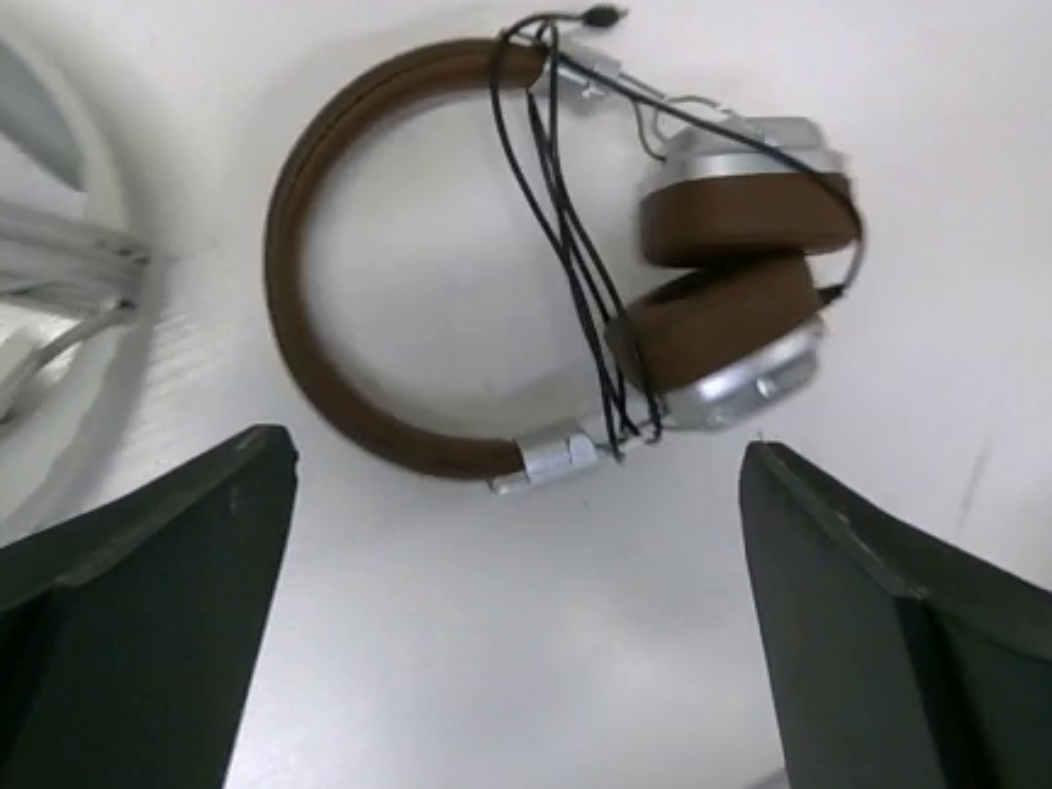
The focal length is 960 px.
Is it left or right that the headphones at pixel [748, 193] needs to move in order to be horizontally centred in the image? Return JSON. -> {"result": "left"}
With the gripper fingers opening to 38 centimeters, is the headphones too wide to fit between them? Return JSON. -> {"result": false}
The brown headband doesn't move. Which way, right or left, does the headphones need to travel in the image to reach it? Return JSON. -> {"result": "left"}
Up or down in the image: which way must the headphones move to reach the brown headband? Return JSON. -> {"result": "up"}
